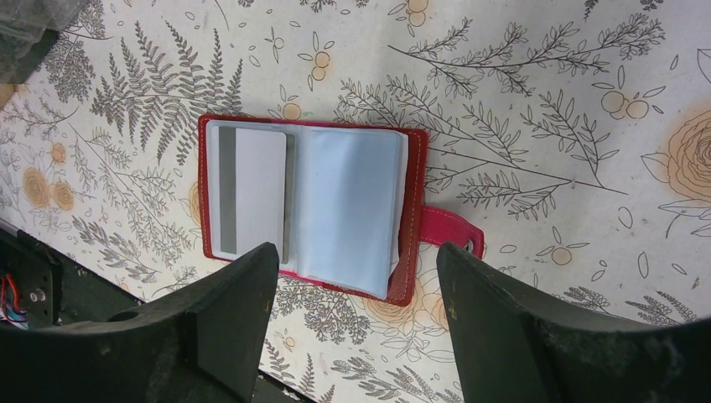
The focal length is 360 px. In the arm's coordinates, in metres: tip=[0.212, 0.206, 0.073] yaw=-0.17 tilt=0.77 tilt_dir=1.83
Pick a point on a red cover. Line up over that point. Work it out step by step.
Red cover: pixel (401, 285)
Going straight down, the gripper lands at: (397, 220)
Error right in the image ≈ 0.001 m
Error up in the image ≈ -0.039 m
Image right, in the arm's axes = (cos(yaw), sin(yaw)) = (cos(-0.17), sin(-0.17)) = (0.986, -0.169)
Image up, in the arm's axes = (-sin(yaw), cos(yaw)) = (0.169, 0.986)
Move = error right × image right + error up × image up = 0.001 × (0.986, -0.169) + (-0.039) × (0.169, 0.986) = (-0.006, -0.039) m
Target = tip + move = (0.212, 0.206) + (-0.006, -0.039) = (0.206, 0.167) m
Length of the move = √((-0.006)² + (-0.039)²) = 0.039 m
Lined up before moving (within 0.02 m)? 0.039 ≥ 0.02, so no
